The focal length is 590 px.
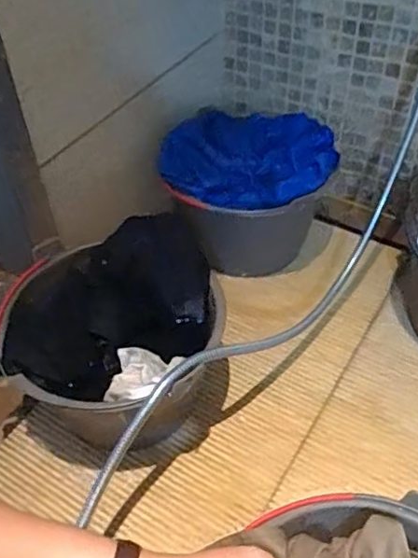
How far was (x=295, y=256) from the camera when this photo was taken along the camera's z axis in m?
0.99

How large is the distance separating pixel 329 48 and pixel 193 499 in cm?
69.1

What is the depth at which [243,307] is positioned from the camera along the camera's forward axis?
904 millimetres

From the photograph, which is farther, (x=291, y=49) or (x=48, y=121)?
(x=291, y=49)

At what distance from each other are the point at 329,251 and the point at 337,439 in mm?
346

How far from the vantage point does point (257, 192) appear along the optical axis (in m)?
0.85

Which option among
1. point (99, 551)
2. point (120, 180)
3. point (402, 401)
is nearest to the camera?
point (99, 551)

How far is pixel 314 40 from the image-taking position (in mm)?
926

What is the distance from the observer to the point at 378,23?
0.84 m

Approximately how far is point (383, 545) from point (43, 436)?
0.46 metres

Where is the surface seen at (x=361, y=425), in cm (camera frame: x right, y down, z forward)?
(20.4, 19.7, 78.3)

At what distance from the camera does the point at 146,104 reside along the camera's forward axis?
89.6cm

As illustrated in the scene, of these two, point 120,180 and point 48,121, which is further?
point 120,180

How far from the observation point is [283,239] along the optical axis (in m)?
0.97

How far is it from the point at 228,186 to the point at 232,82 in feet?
0.97

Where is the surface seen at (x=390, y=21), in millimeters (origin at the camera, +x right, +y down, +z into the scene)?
(256, -363, 841)

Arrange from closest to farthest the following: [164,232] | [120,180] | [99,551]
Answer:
[99,551]
[164,232]
[120,180]

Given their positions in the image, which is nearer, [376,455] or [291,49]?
[376,455]

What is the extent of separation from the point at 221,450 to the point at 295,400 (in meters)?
0.13

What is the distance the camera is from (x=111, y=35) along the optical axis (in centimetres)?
78.2

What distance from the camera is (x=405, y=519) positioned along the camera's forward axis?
20.98 inches

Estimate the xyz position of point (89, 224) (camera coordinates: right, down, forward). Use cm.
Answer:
(-17.8, -8.1, 86.4)

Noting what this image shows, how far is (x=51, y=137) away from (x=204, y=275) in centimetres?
26.1
